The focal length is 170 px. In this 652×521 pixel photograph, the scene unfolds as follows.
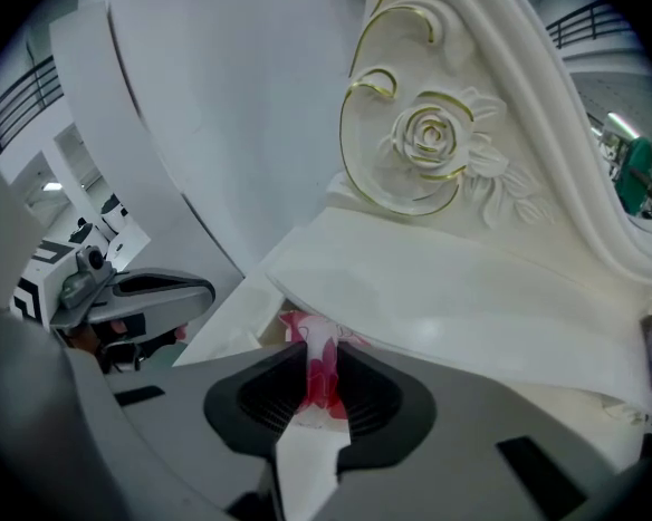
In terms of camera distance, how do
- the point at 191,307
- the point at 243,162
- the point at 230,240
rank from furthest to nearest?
the point at 230,240 → the point at 243,162 → the point at 191,307

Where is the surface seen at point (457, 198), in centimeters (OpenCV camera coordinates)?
(12.0, -5.7, 12.6)

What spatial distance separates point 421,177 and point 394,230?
0.207ft

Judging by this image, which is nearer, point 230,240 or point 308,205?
point 308,205

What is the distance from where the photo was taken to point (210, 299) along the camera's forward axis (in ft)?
0.416

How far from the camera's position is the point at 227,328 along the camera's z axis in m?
0.231

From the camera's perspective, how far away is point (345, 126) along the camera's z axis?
13.1cm

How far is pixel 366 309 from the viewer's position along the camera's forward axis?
0.124 meters

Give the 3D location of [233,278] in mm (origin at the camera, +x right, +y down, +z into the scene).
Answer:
(-583, 114, 988)

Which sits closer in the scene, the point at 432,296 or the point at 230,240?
the point at 432,296

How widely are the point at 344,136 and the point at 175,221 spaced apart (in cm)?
87.7

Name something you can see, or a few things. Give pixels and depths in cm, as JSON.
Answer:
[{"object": "pink-and-white packet", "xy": [312, 346], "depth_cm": 10.3}, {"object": "open drawer", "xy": [261, 326], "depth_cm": 14.8}]

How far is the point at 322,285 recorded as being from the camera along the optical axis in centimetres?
14.6

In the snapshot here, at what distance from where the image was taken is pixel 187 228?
26.78 inches

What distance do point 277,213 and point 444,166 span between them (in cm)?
32.6

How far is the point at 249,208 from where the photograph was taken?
0.402 meters

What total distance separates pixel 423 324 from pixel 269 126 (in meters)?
0.314

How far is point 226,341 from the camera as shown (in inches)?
8.54
